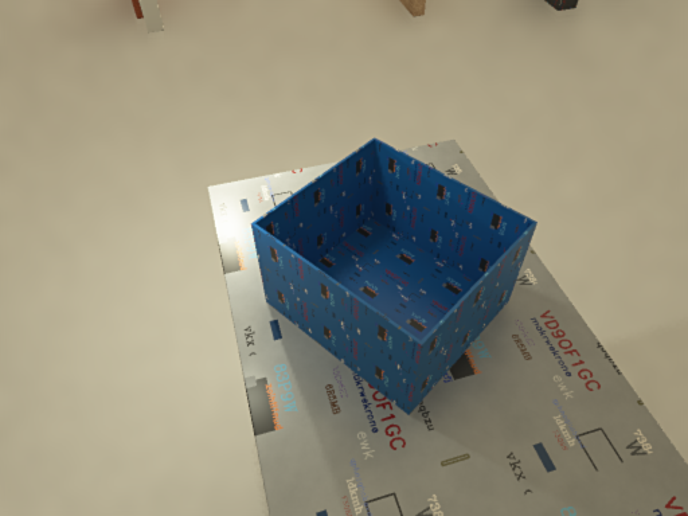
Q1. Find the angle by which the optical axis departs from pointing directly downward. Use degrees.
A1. 41

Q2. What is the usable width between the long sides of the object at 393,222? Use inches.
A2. 12.1

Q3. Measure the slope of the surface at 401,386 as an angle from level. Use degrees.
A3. 90

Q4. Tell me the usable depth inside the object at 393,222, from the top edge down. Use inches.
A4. 8.3

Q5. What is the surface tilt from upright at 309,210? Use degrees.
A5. 0

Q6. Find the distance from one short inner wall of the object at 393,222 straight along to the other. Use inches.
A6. 13.4

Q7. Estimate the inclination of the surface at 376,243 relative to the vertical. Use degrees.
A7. 90

